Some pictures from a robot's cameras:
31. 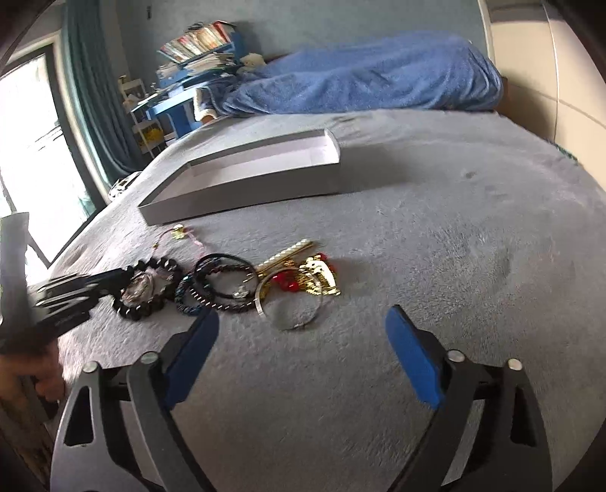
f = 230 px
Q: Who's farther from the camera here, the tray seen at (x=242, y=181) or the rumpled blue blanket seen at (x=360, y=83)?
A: rumpled blue blanket
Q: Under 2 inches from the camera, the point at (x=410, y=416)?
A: no
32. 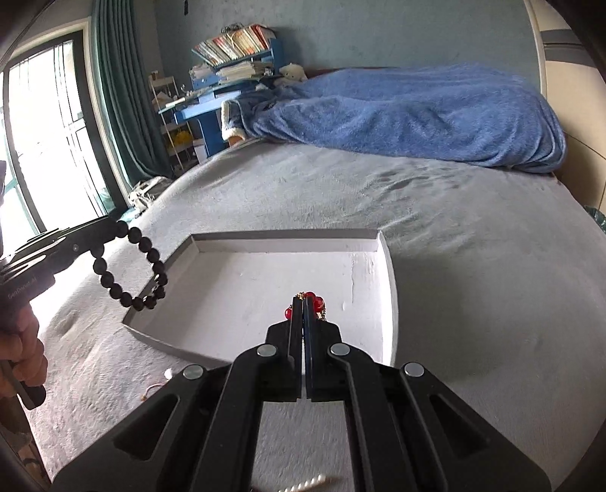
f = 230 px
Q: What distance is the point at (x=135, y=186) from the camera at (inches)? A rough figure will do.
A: 59
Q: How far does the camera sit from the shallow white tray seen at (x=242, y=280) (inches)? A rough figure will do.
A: 12
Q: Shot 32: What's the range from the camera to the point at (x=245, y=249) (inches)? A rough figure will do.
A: 13
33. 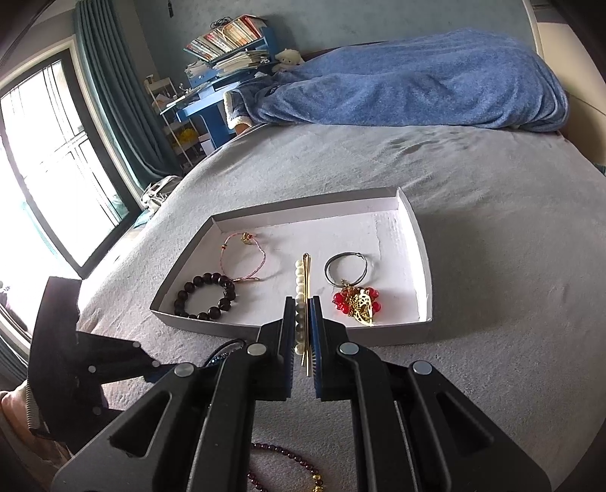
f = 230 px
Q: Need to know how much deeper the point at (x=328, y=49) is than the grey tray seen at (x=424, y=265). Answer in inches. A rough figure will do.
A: 36
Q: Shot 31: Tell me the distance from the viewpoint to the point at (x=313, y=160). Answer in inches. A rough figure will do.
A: 14
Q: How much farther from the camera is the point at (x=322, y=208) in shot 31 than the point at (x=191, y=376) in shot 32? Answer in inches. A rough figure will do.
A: 7
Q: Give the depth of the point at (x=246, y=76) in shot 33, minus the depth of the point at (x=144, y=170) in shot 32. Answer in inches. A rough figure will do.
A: -19
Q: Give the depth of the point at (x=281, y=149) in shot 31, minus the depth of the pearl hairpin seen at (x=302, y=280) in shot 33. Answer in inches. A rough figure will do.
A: 11
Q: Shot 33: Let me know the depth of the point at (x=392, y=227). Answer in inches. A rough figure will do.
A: 11
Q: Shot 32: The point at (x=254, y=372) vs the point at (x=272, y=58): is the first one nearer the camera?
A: yes
